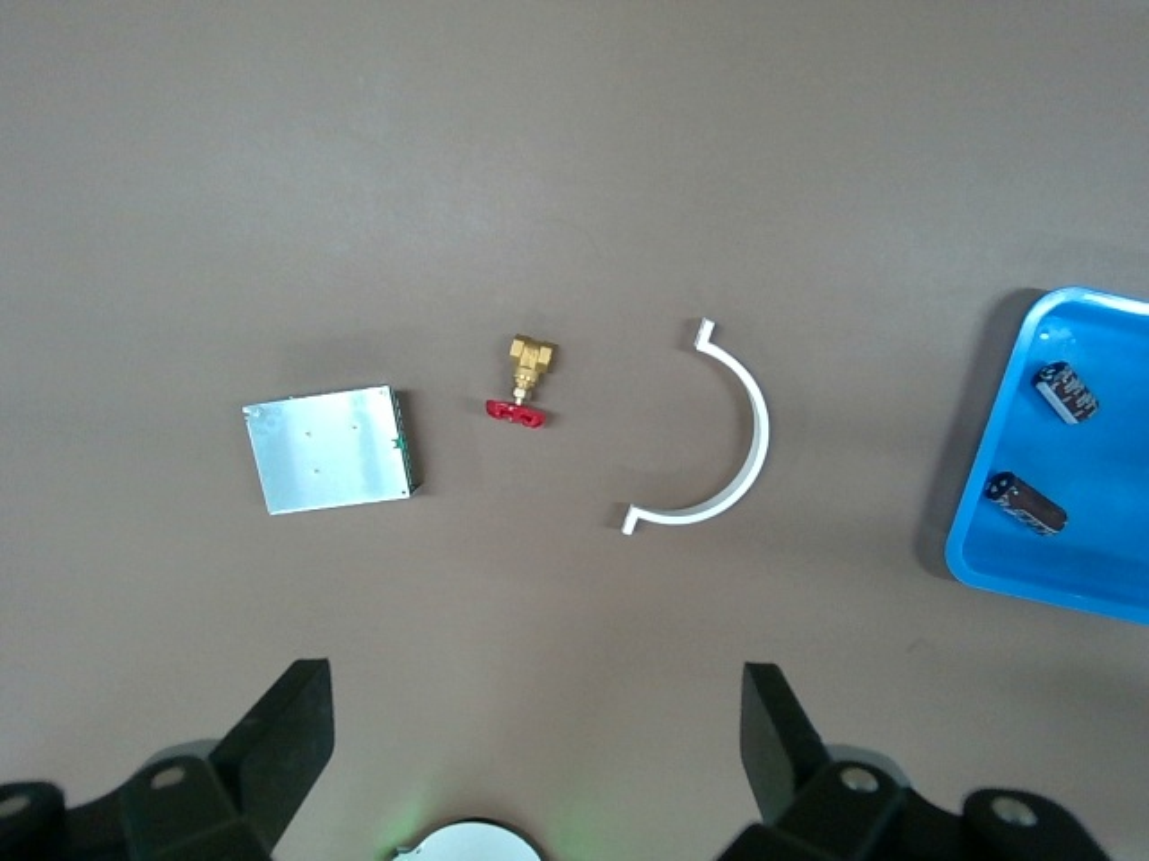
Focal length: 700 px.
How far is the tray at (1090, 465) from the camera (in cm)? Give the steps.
Actual span: about 26.6 cm
Edges: (1047, 295), (1047, 601)
Span in the image = 601 - 295 = 306 px
Distance = focal length * actual span / span in the image = 700 * 26.6 / 306 = 60.8 cm
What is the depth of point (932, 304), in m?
0.587
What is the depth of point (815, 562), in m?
0.638
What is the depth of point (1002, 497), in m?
0.591
